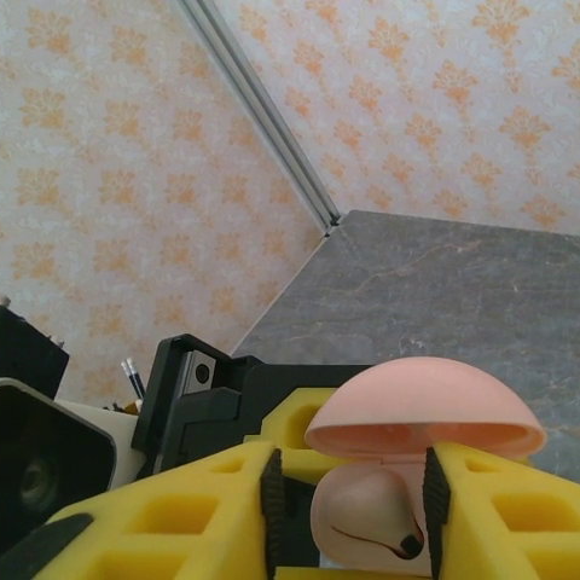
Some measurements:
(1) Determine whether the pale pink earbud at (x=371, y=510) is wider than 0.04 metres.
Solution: no
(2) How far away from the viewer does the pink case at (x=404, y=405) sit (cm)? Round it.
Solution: 9 centimetres
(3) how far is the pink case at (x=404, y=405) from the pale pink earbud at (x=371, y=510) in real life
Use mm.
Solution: 24 millimetres
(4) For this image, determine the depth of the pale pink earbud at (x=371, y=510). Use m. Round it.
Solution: 0.09 metres
